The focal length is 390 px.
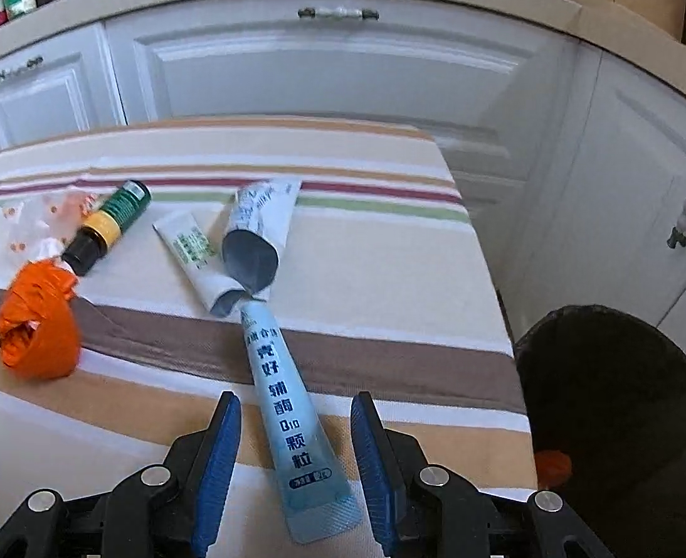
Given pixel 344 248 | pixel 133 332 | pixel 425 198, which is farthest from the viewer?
pixel 425 198

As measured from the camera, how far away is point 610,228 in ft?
1.615

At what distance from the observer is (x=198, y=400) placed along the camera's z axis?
0.135 m

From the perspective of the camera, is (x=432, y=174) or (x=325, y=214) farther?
(x=432, y=174)

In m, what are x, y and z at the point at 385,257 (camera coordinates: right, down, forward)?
(0.022, -0.011, 0.200)

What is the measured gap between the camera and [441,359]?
0.509 ft

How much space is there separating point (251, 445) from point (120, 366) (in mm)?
68

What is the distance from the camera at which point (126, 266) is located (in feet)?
0.609

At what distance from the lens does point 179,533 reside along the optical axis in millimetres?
58

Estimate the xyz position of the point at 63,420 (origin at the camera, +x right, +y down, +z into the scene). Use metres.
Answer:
(-0.112, 0.057, 0.119)

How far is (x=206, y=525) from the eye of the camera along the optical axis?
2.61 inches

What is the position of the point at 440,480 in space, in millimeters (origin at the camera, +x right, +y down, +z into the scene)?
(23, 43, 75)

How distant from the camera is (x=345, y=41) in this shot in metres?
0.528

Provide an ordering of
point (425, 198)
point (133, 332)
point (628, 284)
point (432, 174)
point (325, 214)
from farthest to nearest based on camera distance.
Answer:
point (628, 284), point (432, 174), point (425, 198), point (325, 214), point (133, 332)

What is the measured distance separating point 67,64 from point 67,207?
1.837 feet

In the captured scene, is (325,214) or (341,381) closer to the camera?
(341,381)

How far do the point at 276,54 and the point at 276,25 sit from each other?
2.00 inches

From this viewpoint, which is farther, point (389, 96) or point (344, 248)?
point (389, 96)

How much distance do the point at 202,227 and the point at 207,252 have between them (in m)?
0.039

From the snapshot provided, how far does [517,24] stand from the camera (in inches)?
19.08

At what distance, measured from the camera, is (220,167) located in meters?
0.266

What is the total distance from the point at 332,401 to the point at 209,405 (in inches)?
1.83

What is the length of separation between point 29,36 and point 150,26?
25.1 centimetres
